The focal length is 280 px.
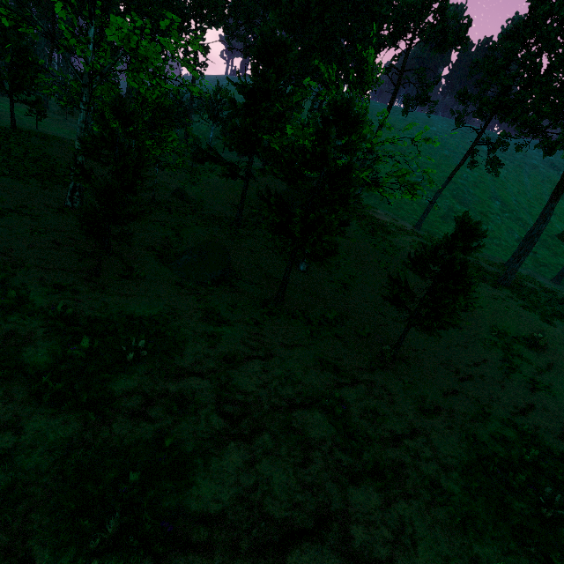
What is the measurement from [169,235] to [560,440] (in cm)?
1882

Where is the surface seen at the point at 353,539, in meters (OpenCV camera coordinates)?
(1.29, 4.63, 5.06)

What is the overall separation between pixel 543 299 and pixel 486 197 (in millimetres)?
39335

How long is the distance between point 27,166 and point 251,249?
1621cm

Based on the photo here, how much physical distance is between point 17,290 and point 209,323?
222 inches

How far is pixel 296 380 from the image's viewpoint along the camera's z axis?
8.55 metres

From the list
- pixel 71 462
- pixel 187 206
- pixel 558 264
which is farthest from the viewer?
pixel 558 264

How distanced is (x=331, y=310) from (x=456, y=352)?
22.1ft

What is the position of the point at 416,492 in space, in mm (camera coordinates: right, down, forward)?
(3033, 4743, 6363)

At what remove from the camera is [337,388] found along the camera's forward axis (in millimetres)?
8875

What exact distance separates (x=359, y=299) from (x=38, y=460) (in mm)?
15879

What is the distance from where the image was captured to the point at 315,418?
7.46m

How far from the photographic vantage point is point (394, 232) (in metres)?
26.1

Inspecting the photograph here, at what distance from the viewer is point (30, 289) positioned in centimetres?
856

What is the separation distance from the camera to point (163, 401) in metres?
6.50

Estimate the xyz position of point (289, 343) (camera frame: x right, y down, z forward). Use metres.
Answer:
(0.28, 2.26, 10.42)

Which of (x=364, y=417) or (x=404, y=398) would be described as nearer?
(x=364, y=417)

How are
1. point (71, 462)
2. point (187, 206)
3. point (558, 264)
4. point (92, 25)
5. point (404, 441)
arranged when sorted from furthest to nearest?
1. point (558, 264)
2. point (187, 206)
3. point (92, 25)
4. point (404, 441)
5. point (71, 462)

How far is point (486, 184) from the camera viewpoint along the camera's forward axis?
5616 centimetres

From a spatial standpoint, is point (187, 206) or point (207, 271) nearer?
point (207, 271)

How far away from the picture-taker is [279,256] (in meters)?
19.5

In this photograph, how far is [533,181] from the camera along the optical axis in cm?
7144

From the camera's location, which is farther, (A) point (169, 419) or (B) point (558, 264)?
(B) point (558, 264)
